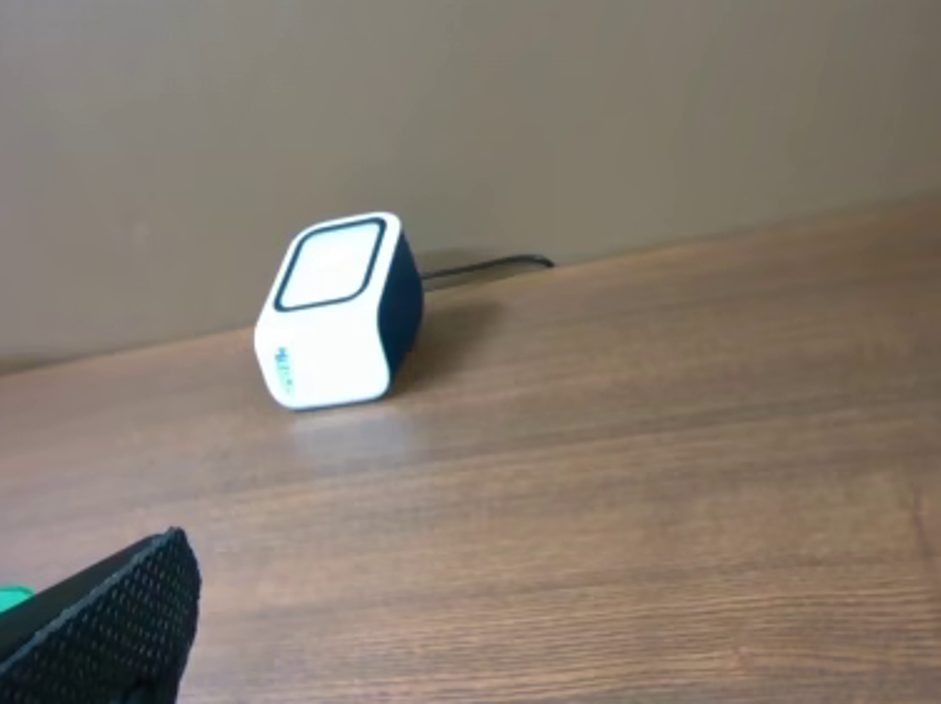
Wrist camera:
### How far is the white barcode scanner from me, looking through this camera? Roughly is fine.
511 mm.

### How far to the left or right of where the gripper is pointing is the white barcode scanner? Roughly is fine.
Roughly 158 mm left.

